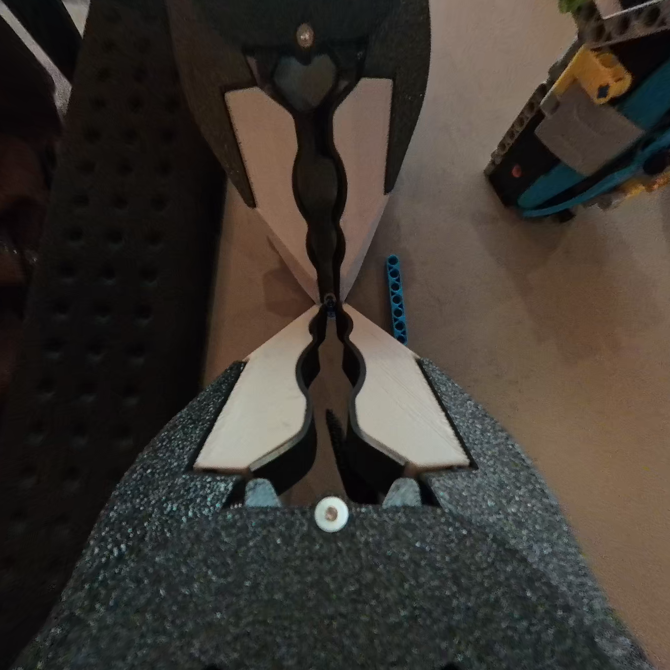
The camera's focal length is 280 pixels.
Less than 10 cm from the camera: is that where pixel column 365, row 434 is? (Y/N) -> Y
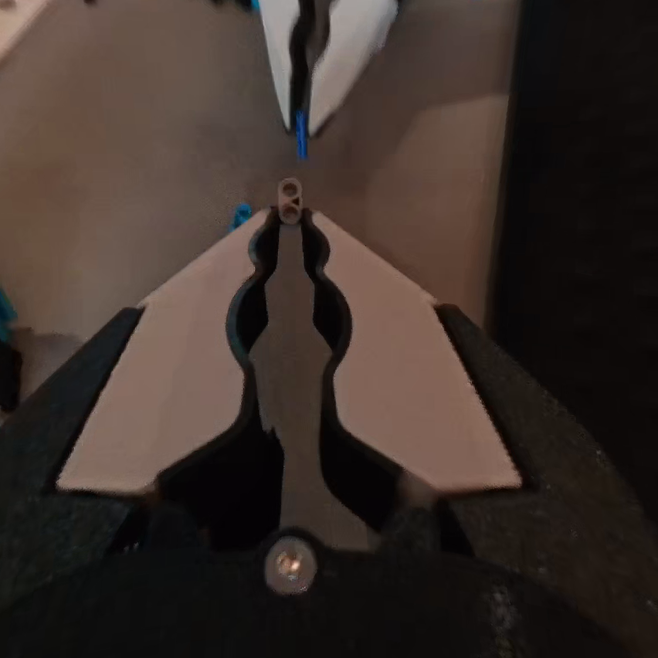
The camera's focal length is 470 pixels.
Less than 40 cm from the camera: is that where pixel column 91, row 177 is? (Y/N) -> Y
